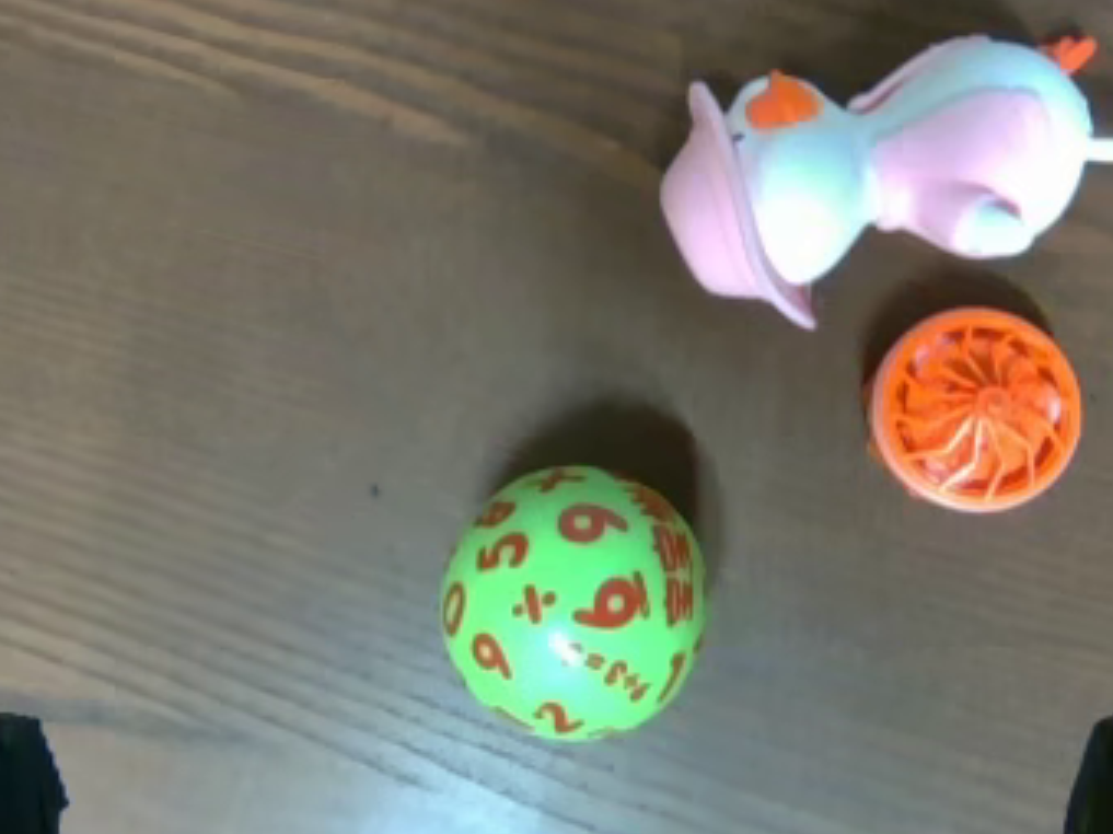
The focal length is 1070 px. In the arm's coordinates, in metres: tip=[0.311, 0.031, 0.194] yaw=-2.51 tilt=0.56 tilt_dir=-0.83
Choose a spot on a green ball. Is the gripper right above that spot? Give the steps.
Green ball: at (576, 595)
Where the gripper would land: (579, 614)
Error right in the image ≈ -0.001 m
Error up in the image ≈ 0.004 m
Image right, in the arm's axes = (cos(yaw), sin(yaw)) = (cos(-2.51), sin(-2.51)) = (-0.807, -0.590)
Image up, in the arm's axes = (-sin(yaw), cos(yaw)) = (0.590, -0.807)
Move = error right · image right + error up · image up = -0.001 · (-0.807, -0.590) + 0.004 · (0.590, -0.807) = (0.003, -0.003) m
Target = tip + move = (0.311, 0.031) + (0.003, -0.003) = (0.314, 0.028) m
Length of the move = √(0.003² + (-0.003)²) = 0.004 m
Lined up (within 0.02 m)? 0.004 < 0.02, so yes
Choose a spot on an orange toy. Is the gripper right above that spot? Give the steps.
Orange toy: at (976, 395)
Where the gripper would land: (579, 614)
Error right in the image ≈ 0.099 m
Error up in the image ≈ 0.053 m
Image right, in the arm's axes = (cos(yaw), sin(yaw)) = (cos(-2.51), sin(-2.51)) = (-0.807, -0.590)
Image up, in the arm's axes = (-sin(yaw), cos(yaw)) = (0.590, -0.807)
Move = error right · image right + error up · image up = 0.099 · (-0.807, -0.590) + 0.053 · (0.590, -0.807) = (-0.049, -0.101) m
Target = tip + move = (0.311, 0.031) + (-0.049, -0.101) = (0.262, -0.070) m
Length of the move = √((-0.049)² + (-0.101)²) = 0.112 m
Lined up (within 0.02 m)? 0.112 ≥ 0.02, so no
